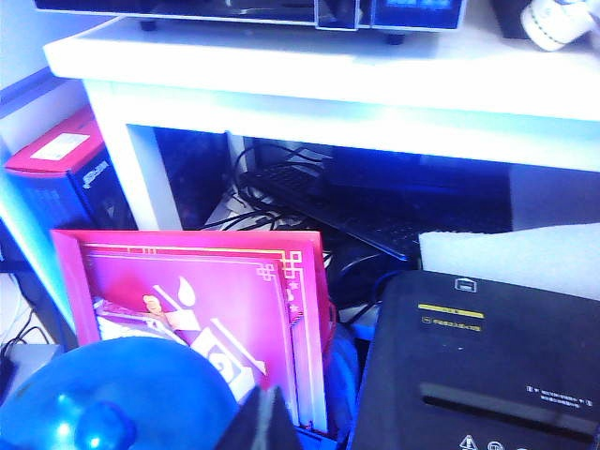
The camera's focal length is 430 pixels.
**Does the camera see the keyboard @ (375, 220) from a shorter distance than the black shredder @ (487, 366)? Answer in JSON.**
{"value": false}

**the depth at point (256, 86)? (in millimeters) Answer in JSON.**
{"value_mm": 436}

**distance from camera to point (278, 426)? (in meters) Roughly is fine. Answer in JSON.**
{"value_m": 0.08}

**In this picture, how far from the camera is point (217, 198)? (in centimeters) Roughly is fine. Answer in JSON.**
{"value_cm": 94}

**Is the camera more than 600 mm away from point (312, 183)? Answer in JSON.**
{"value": true}

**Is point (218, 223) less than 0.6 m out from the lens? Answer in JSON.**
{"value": false}

